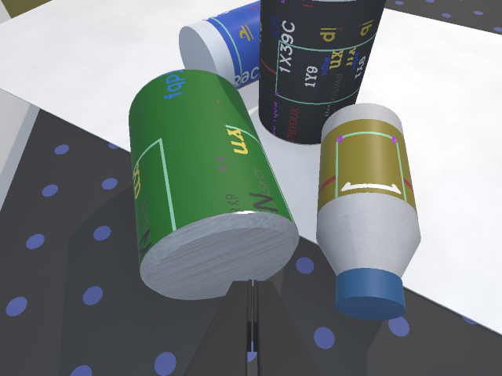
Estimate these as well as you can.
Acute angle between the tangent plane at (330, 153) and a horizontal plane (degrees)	59 deg
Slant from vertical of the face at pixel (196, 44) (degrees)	0 deg
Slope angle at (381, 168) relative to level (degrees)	4 deg
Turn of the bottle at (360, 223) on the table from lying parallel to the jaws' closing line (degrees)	81 deg
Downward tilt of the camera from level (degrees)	52 deg
